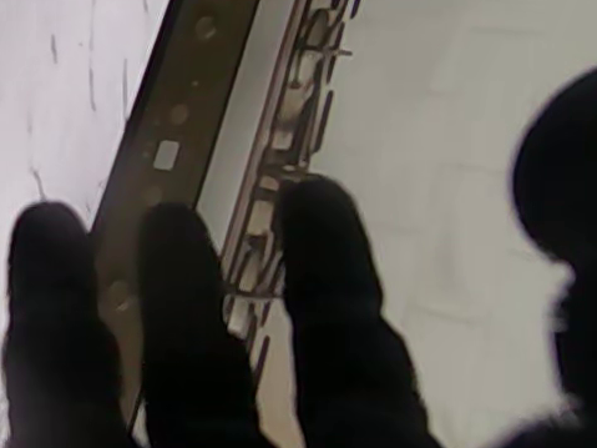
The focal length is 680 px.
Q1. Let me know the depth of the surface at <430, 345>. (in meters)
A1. 0.565 m

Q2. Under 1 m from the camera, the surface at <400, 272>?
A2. yes

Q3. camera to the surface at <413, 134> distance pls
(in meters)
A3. 0.625 m

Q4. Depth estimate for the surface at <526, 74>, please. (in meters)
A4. 0.645 m

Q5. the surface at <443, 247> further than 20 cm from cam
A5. yes

